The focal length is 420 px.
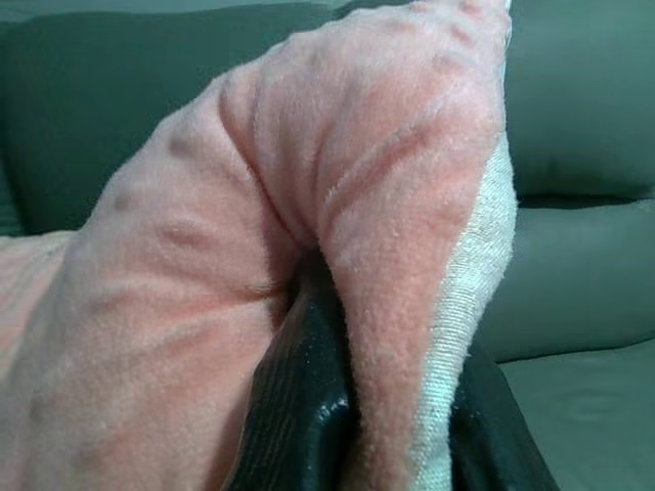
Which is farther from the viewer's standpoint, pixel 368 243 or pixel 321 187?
pixel 321 187

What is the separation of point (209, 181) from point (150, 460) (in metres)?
0.061

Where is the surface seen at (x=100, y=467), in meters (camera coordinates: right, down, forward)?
(-0.040, 0.040, 0.074)

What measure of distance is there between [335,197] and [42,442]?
7.1cm

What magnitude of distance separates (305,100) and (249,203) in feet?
0.091

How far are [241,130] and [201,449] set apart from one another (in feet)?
0.236

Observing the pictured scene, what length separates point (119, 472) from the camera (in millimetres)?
73

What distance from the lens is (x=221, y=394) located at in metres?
0.081

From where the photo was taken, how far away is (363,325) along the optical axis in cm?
6.1

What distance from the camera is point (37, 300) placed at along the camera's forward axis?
0.104 metres

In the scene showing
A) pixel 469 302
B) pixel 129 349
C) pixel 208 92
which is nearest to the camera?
pixel 469 302

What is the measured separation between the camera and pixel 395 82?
8.0 centimetres

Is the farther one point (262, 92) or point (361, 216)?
point (262, 92)

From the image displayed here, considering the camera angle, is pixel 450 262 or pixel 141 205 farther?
pixel 141 205

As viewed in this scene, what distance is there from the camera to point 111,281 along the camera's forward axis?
9.4 cm

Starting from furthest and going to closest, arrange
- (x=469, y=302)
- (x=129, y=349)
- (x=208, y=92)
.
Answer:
(x=208, y=92) > (x=129, y=349) > (x=469, y=302)

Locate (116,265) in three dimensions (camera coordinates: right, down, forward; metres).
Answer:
(-0.049, 0.006, 0.096)

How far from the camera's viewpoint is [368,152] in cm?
7.6

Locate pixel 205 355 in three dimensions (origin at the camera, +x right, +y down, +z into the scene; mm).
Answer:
(-26, 24, 87)

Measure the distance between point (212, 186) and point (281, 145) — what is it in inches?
0.81

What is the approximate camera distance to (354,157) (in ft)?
0.260

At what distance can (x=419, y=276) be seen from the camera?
60mm

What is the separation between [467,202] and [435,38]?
0.154 ft
